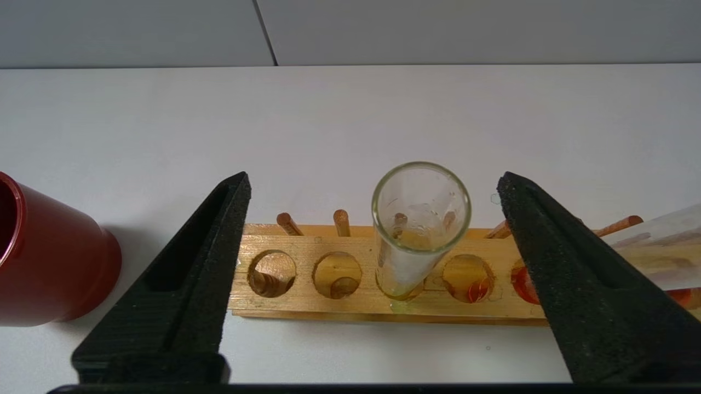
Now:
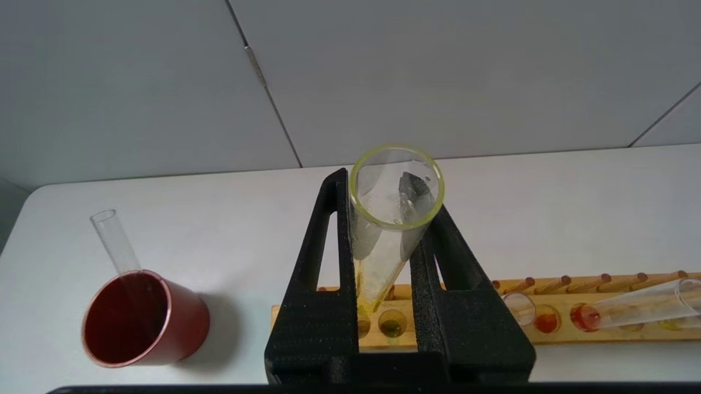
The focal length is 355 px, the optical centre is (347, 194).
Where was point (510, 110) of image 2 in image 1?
out of view
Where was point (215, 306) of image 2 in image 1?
[131, 243]
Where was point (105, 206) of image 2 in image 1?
out of view
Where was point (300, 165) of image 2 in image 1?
[275, 63]
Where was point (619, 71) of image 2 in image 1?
out of view
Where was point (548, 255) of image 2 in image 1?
[617, 200]
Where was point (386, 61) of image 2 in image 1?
out of view
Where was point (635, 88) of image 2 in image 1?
out of view
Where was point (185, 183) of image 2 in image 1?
[109, 80]
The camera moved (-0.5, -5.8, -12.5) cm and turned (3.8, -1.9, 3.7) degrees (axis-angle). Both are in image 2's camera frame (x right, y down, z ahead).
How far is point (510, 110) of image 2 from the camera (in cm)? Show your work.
In image 1: out of view, so can't triangulate
Depth by eye: about 36.3 cm
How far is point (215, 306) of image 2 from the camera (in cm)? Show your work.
In image 1: (131, 243)
Lens distortion: small
With the camera's turn undone = (131, 243) rotated by (-3.8, 1.9, -3.7) degrees = (149, 279)
Disparity in x = 149 - 215 = -66 px
Pixels from centre = 149 - 347 = -198 px
Depth = (focal length * move right - pixels from centre * move ahead) / disparity = (355 * (-0.5) - (-198) * (-12.5)) / (-66) = (-177.5 - 2475) / (-66) = -2652.5 / (-66) = 40.2 cm
